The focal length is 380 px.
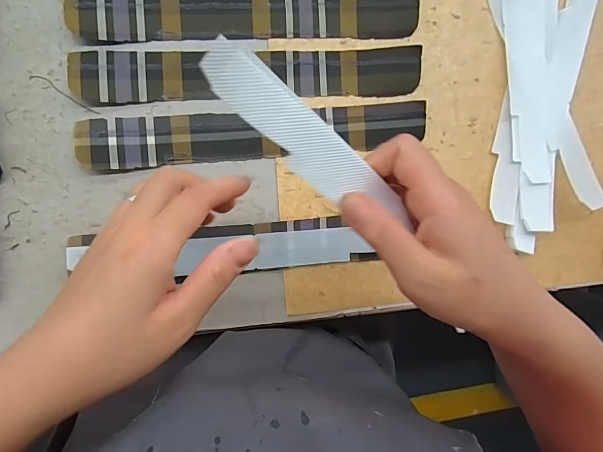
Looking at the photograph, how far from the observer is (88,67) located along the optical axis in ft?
0.805

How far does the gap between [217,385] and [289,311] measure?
4.09 inches

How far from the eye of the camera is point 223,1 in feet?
0.897

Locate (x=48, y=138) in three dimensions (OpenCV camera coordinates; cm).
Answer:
(-17.8, -6.1, 24.3)

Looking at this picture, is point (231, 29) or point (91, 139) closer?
point (91, 139)

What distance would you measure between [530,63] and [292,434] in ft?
1.115

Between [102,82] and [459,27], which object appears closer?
[102,82]

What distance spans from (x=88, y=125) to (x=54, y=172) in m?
0.041

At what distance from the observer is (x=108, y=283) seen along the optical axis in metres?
0.160

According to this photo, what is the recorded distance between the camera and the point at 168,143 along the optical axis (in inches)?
10.47

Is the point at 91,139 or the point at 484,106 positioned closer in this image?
the point at 91,139

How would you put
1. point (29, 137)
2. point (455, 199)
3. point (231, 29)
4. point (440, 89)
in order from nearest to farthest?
point (455, 199)
point (29, 137)
point (231, 29)
point (440, 89)

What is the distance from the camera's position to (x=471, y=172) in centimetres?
33.8

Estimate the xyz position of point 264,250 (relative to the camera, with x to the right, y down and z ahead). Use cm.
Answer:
(-3.0, 1.9, 28.7)

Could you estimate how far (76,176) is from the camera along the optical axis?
0.812 ft

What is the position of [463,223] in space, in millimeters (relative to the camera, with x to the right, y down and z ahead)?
(74, -1, 189)

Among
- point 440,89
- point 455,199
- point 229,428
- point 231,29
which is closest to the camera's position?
point 229,428

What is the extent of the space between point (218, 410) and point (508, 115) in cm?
31.8

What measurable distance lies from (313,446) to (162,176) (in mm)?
150

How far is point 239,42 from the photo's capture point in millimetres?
278

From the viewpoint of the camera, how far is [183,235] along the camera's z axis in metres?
0.179

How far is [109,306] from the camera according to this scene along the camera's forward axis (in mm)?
155

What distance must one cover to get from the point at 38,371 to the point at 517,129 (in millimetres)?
372
